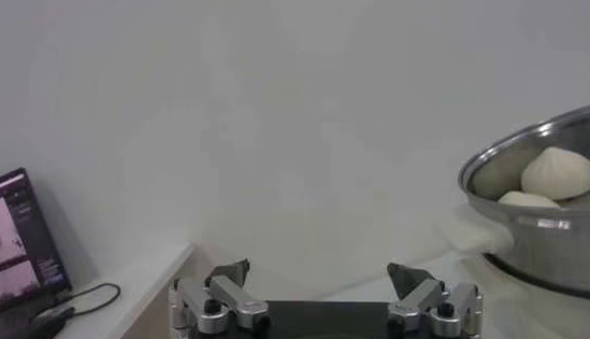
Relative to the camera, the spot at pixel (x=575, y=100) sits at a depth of 609 millimetres.
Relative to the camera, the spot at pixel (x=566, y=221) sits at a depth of 245 millimetres.
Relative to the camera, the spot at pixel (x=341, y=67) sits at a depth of 643 millimetres.
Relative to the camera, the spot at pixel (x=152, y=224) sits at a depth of 730 millimetres.
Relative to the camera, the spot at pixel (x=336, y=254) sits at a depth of 684 millimetres.
